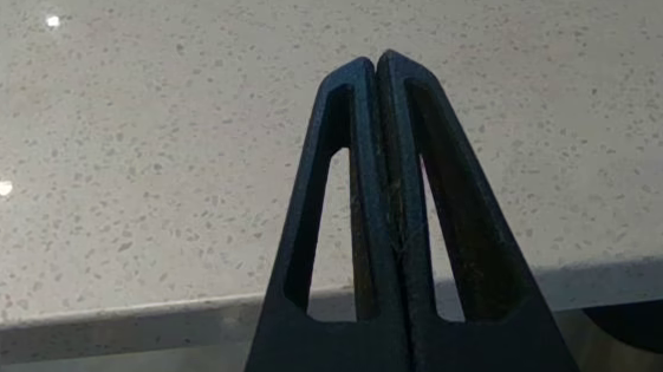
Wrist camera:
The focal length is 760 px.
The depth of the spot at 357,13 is 38.9 cm.
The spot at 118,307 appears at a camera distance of 30.5 cm.
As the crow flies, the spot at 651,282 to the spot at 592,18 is 13.8 cm.
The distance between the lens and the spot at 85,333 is 31.1 cm.
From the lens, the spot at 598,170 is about 31.7 cm away.
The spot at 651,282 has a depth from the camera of 30.1 cm.
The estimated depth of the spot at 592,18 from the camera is 36.9 cm.
